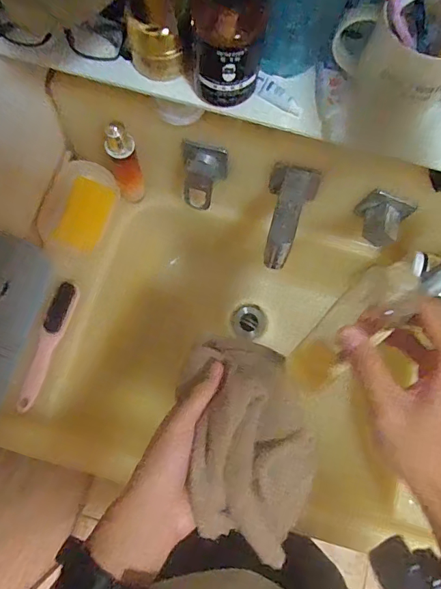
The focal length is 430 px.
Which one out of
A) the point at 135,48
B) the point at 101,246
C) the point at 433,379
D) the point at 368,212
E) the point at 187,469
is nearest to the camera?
the point at 433,379

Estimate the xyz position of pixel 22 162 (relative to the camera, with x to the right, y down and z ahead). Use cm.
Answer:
(-24.1, -16.1, 52.3)

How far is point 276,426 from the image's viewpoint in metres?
0.349

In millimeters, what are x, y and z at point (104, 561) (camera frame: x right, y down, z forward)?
(-87, 198, 319)

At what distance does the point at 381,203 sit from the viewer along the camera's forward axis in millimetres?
564

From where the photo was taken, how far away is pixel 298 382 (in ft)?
1.229

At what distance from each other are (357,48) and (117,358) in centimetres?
52.1

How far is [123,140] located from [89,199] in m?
0.139

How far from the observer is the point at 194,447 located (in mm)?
344

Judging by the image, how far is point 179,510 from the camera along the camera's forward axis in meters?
0.336

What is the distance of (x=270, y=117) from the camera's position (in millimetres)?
425

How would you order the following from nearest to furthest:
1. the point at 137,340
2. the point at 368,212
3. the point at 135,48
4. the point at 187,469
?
the point at 187,469
the point at 135,48
the point at 368,212
the point at 137,340

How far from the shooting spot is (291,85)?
41.7 cm

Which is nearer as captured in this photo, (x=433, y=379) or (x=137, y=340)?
(x=433, y=379)

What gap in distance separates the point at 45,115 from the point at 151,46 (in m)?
0.229

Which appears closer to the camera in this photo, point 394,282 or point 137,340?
point 394,282

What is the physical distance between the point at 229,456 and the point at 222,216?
0.449m

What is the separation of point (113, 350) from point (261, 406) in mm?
386

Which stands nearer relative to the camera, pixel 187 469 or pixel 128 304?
pixel 187 469

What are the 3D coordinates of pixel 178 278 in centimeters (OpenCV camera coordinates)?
(-7.4, -2.8, 75.8)

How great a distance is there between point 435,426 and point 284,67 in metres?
0.346

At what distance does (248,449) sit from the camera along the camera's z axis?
33.7cm

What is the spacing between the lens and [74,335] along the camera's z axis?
618 mm
